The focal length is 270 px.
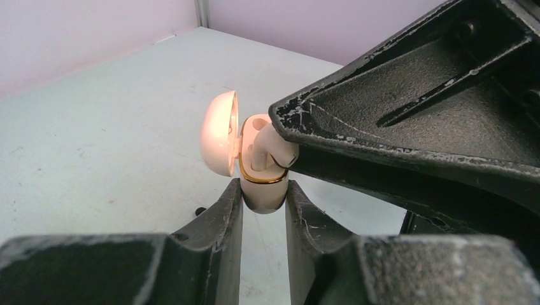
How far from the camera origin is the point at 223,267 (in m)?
0.068

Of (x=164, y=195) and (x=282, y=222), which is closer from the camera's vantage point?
(x=282, y=222)

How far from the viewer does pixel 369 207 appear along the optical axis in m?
0.353

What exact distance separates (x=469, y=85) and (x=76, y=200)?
416 millimetres

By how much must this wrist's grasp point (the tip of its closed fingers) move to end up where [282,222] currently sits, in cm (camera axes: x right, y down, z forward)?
(1.6, 6.8, 18.4)

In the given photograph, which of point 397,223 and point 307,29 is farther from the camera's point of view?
point 307,29

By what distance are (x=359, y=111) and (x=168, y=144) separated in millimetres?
393

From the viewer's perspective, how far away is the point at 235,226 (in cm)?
9.4

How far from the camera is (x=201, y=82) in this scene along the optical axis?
22.88 inches

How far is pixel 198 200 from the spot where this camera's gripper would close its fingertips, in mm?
229

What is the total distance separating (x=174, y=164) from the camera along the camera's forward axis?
0.401 m

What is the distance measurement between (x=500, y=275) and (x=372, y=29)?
2.260 ft

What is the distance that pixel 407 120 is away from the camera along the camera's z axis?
0.090m

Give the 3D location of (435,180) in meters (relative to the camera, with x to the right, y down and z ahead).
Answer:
(0.062, 0.010, 0.102)

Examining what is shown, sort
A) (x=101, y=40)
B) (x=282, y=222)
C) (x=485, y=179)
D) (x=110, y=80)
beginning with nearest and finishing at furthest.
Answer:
(x=485, y=179) → (x=282, y=222) → (x=110, y=80) → (x=101, y=40)

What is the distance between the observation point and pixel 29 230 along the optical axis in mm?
314

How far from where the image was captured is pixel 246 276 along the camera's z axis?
283mm

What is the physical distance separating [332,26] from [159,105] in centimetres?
44.8

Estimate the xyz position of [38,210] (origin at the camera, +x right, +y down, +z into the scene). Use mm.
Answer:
(-288, 71, 335)

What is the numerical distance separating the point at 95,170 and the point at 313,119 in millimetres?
397

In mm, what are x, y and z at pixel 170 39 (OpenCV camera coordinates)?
(-282, -316, 756)

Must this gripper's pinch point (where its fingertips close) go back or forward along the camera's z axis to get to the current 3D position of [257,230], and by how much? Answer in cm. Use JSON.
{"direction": "forward", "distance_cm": 17.5}

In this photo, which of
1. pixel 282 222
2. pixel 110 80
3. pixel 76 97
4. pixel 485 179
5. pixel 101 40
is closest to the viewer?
pixel 485 179

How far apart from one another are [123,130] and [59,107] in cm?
15.8

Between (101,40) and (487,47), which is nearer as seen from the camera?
(487,47)

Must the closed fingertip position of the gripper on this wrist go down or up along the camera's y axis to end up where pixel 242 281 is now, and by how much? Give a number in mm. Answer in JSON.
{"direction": "down", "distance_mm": 115}

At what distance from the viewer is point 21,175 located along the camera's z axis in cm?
37.7
